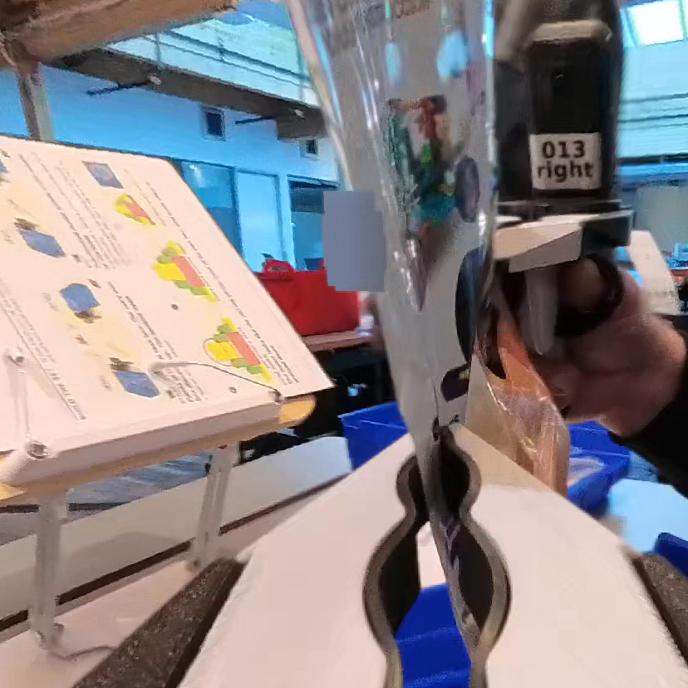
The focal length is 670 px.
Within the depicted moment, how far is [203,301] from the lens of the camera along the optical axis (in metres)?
0.62

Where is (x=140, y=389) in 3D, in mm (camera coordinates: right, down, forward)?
(-138, 40, 506)

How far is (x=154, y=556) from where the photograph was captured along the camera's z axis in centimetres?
67.5

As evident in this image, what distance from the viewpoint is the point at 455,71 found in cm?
12.4

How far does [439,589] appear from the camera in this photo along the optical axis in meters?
0.34

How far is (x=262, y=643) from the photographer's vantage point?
0.253 feet

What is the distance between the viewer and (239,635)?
79 mm

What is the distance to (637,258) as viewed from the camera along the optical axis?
2.35m

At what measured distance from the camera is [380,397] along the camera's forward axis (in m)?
3.74

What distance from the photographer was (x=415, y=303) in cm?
11.4
